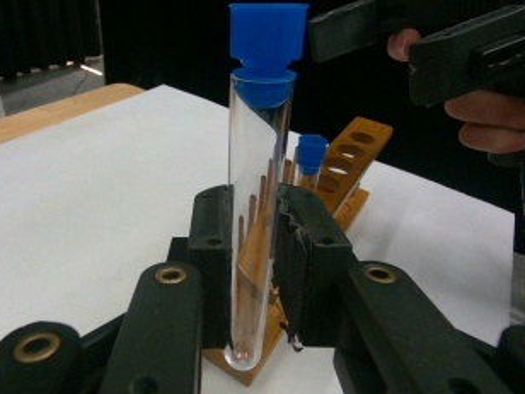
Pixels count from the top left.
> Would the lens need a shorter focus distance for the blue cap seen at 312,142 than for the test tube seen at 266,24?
no
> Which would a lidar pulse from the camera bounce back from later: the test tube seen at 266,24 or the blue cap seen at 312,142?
the blue cap
